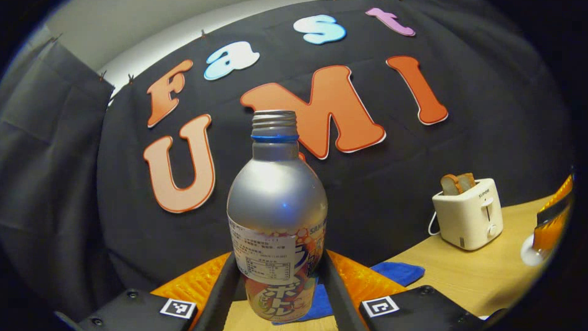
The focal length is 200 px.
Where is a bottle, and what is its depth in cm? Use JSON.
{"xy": [276, 206], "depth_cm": 9.6}
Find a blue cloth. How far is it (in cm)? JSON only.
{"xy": [402, 273], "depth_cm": 31.4}
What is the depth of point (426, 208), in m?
0.45
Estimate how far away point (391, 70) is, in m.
0.53
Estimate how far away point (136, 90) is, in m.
0.84
